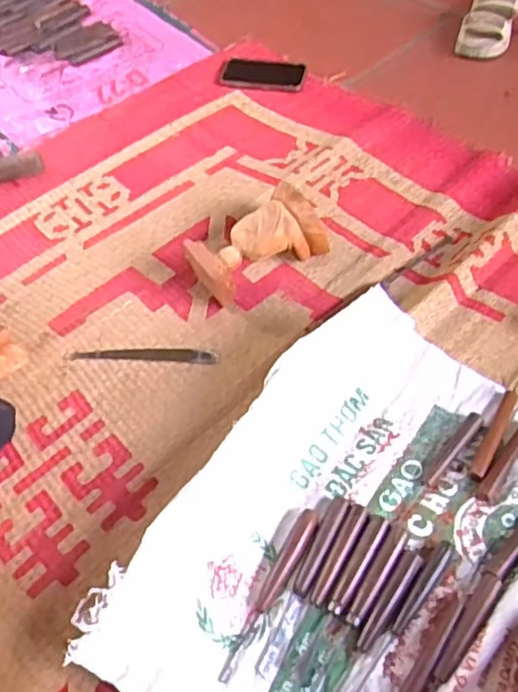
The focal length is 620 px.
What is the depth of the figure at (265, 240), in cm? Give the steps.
Opposite edges: (194, 274), (316, 210)
True span parallel to the image plane ≈ 18.8 cm
Apparent span = √((316 - 194)² + (274 - 210)²) = 138 px
Distance = focal length · true span / apparent span = 620 · 18.8 / 138 = 84.5 cm
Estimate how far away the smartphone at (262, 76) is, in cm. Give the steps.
Opposite edges: (219, 72), (305, 78)
True span parallel to the image plane ≈ 15.8 cm
Apparent span = √((305 - 219)² + (78 - 72)²) = 86 px
Distance = focal length · true span / apparent span = 620 · 15.8 / 86 = 113.9 cm
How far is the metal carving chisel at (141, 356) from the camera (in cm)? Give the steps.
Opposite edges: (69, 354), (217, 357)
True span parallel to the image plane ≈ 19.1 cm
Apparent span = √((217 - 69)² + (357 - 354)²) = 148 px
Distance = focal length · true span / apparent span = 620 · 19.1 / 148 = 80.0 cm
